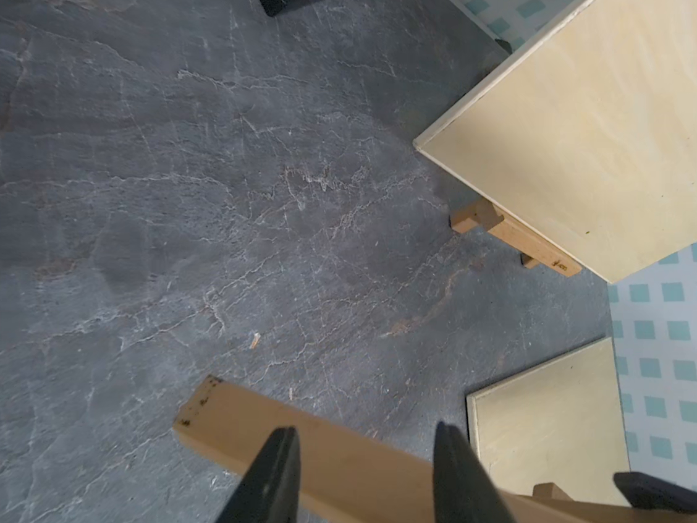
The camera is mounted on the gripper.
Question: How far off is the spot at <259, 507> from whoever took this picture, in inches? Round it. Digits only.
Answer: 3

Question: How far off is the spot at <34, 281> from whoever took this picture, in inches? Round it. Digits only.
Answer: 7

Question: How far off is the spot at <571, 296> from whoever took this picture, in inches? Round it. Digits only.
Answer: 23

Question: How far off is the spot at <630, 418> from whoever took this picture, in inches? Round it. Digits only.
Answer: 29

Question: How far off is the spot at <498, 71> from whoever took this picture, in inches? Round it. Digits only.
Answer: 10

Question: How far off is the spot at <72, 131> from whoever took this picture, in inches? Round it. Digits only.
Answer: 7

